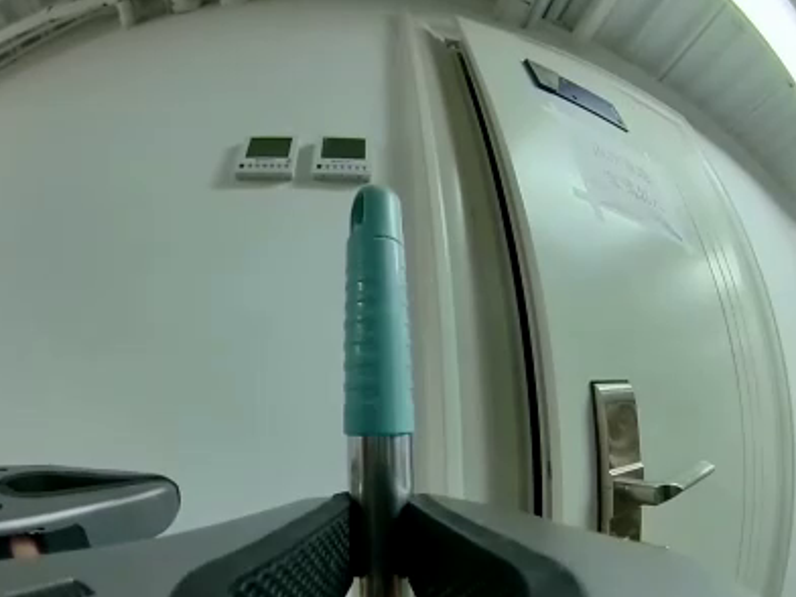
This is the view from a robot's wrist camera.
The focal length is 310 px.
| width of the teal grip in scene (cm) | 2 |
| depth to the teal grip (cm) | 11 |
